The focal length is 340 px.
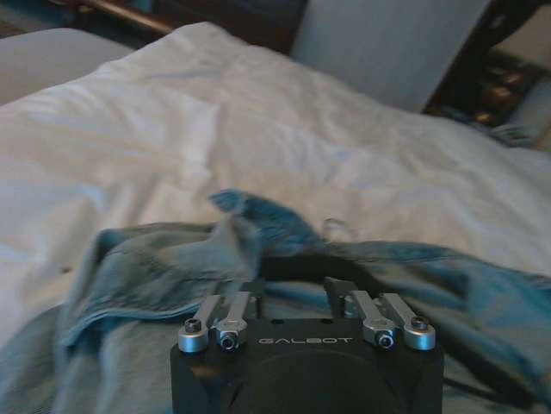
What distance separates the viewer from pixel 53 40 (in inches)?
46.21

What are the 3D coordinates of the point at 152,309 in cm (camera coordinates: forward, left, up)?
(23.2, 8.5, -6.7)

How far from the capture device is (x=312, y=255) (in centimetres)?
41.6

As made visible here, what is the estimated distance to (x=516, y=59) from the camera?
6.598 feet

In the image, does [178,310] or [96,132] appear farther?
[96,132]

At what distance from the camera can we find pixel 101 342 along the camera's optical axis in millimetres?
209

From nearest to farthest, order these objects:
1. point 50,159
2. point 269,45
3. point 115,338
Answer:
point 115,338
point 50,159
point 269,45

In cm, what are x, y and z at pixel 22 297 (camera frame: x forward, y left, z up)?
(25.9, 19.6, -6.6)

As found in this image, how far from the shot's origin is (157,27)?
136.0 cm

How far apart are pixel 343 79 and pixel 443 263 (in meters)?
3.171

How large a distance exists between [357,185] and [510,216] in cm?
43.3

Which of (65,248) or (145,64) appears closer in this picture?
(65,248)

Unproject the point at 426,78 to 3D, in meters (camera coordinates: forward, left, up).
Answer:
(3.375, -1.502, 1.329)

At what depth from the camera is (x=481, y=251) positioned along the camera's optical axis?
64.6 centimetres

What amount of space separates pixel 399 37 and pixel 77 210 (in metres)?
3.529

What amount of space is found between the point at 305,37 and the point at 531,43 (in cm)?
182.7

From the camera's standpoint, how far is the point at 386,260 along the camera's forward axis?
1.630 ft

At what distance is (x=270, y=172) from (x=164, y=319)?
0.397 m

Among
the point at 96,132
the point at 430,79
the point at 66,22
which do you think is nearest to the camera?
the point at 96,132

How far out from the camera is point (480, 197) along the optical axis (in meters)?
0.847

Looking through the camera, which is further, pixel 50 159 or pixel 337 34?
pixel 337 34

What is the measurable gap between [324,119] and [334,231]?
1.765ft

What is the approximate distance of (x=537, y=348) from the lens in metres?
0.401
